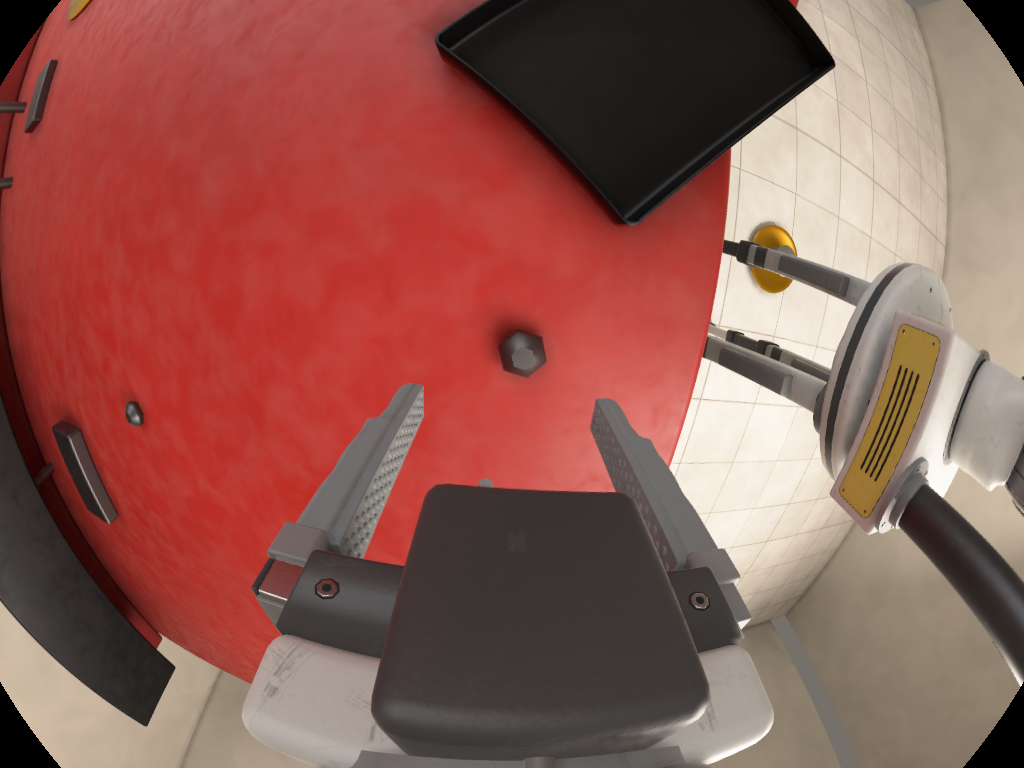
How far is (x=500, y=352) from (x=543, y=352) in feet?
0.116

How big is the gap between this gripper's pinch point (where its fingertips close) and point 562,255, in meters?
0.164

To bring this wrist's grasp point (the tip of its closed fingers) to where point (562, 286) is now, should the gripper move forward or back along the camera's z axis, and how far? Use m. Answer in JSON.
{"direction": "forward", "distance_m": 0.118}

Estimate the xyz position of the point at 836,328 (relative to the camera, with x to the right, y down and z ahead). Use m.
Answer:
(1.500, -0.257, 1.154)

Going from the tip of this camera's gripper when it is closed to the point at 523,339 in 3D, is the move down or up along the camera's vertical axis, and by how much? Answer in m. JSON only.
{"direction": "up", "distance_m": 0.047}

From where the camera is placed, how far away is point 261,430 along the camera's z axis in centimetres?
33.5

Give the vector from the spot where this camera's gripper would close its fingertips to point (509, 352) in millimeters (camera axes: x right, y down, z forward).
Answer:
(-1, -36, 118)

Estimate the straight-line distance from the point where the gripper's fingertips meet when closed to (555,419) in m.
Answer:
0.170

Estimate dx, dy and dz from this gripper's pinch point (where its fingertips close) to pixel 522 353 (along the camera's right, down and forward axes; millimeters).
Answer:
(10, -35, 116)

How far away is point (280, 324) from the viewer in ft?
0.956

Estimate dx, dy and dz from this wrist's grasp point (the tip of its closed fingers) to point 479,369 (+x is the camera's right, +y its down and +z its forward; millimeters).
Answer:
(-27, -24, 144)

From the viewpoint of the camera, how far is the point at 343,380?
0.314 metres

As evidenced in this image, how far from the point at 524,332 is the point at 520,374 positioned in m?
0.035

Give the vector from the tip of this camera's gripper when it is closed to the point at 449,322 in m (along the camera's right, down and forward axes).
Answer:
(-0.052, -0.063, 0.128)

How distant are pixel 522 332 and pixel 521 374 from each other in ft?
0.115

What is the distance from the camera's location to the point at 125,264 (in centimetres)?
24.7

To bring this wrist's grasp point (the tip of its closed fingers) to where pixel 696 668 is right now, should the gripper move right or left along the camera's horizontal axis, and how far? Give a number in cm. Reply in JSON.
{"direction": "right", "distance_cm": 1.9}

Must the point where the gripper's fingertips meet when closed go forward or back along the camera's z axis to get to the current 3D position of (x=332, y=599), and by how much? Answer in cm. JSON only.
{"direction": "back", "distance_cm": 12.1}

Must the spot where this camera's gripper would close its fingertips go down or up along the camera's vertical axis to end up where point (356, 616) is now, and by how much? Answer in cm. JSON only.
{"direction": "down", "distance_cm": 2.6}

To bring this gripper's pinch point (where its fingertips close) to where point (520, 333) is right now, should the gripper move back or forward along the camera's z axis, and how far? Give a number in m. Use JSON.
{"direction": "forward", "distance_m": 0.118}
